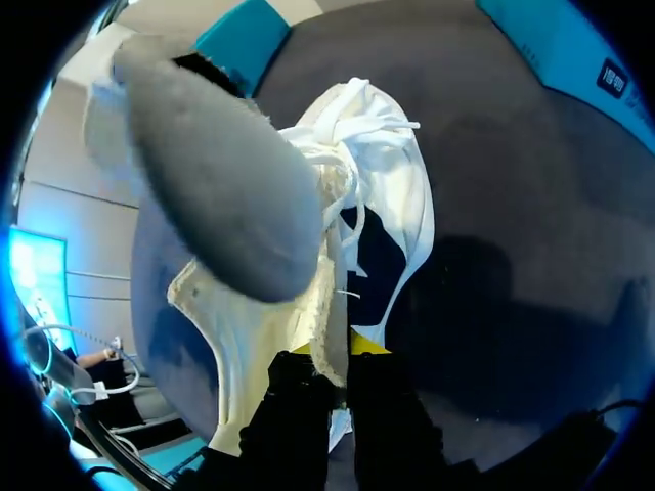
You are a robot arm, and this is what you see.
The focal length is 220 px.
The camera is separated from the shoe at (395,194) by 0.118 meters.
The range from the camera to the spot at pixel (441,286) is 0.140 meters.
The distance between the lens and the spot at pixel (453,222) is 0.140 meters.
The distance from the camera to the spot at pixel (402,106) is 0.164 meters.
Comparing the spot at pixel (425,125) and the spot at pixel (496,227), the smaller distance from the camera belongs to the spot at pixel (496,227).
